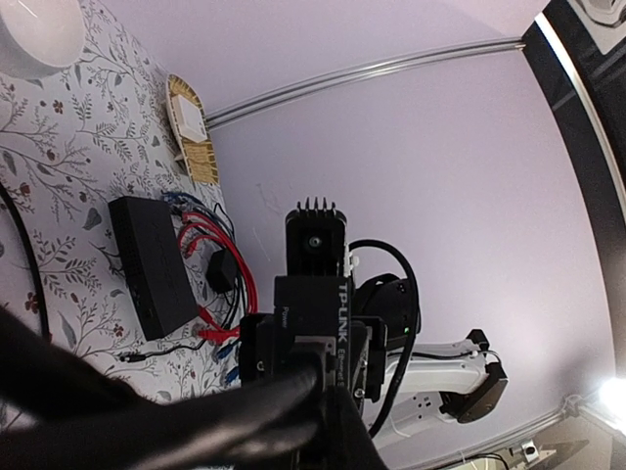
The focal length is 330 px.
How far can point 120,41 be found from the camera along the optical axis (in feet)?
1.337

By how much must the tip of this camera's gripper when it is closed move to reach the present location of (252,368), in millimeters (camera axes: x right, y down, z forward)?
(-31, 23, 75)

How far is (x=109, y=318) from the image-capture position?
0.274 metres

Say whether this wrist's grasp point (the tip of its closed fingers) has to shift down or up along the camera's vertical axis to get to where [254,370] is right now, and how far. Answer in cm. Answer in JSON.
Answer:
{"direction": "down", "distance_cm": 2.3}

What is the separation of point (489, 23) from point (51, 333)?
101.8 centimetres

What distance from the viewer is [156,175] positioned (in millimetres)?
452

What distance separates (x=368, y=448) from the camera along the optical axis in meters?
0.060

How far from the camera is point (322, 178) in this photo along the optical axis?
0.794 m

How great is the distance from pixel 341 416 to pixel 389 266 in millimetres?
704

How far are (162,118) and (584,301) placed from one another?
108.7 cm

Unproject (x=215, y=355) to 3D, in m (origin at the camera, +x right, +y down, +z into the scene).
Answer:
(-0.144, 0.191, 0.470)

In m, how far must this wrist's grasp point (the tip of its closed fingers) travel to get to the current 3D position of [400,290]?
0.222

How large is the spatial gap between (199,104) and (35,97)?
1.419 ft

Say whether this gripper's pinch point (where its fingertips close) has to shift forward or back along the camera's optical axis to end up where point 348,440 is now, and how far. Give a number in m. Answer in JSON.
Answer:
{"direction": "back", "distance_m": 0.030}

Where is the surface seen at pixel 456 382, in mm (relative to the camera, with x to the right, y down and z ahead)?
(181, 188, 356)

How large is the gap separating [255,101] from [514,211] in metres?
0.719

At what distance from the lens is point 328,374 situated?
9.7 cm

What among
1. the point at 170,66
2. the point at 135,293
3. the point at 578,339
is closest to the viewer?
the point at 135,293

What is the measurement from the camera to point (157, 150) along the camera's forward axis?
0.478 metres

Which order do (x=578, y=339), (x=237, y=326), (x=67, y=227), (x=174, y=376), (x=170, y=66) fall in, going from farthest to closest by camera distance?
(x=578, y=339), (x=170, y=66), (x=237, y=326), (x=174, y=376), (x=67, y=227)

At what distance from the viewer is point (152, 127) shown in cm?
47.3

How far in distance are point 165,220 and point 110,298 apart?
0.141 m

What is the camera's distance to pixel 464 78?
30.72 inches

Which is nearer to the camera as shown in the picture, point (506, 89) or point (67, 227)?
point (67, 227)

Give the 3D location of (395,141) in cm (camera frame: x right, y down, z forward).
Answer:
(21.1, -21.9, 78.4)

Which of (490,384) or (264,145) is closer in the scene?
(490,384)
